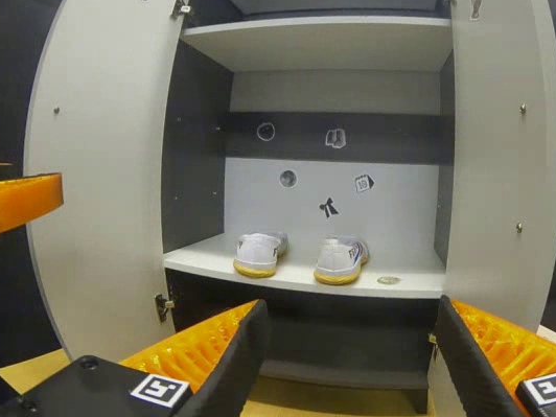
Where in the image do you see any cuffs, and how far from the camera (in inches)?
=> I can't see the cuffs here.
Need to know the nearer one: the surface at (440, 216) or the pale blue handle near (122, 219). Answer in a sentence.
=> This photo doesn't show any pale blue handle.
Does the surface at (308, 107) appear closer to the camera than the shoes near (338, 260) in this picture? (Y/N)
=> N
